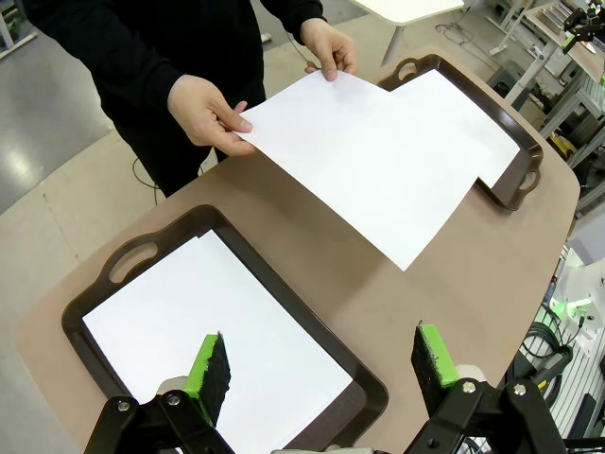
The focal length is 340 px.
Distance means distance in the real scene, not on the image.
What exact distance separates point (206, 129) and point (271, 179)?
19.8 cm

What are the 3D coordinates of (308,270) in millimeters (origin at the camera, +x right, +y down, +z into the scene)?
(1, 39, 501)

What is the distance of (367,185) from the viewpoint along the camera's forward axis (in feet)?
1.19

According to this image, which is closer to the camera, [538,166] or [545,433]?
[545,433]

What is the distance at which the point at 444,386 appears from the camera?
99mm

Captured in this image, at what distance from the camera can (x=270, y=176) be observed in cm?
55.1

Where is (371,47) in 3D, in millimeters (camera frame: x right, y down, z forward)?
(464, -1447, 2193)

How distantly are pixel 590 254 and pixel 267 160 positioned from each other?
2.10 metres

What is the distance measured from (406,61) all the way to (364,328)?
24.02 inches

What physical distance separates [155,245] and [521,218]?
705 mm

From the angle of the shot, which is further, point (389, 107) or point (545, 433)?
point (389, 107)

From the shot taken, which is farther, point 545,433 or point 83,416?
point 83,416

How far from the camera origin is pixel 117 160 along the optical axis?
1479mm

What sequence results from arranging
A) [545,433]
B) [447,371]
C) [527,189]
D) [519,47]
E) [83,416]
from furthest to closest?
[519,47] → [527,189] → [83,416] → [447,371] → [545,433]

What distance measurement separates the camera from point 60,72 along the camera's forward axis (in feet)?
5.39

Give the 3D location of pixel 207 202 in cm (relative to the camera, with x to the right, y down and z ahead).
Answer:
(-15.6, -6.5, 51.1)

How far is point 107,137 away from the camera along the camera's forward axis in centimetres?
151.6

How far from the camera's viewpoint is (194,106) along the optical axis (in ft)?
1.17

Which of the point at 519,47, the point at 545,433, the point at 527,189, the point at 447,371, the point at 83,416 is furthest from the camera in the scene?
the point at 519,47

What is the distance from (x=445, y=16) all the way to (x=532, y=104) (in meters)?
1.27

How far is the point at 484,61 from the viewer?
2.49 meters

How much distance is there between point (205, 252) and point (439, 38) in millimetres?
2981

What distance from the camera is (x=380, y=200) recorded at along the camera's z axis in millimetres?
355
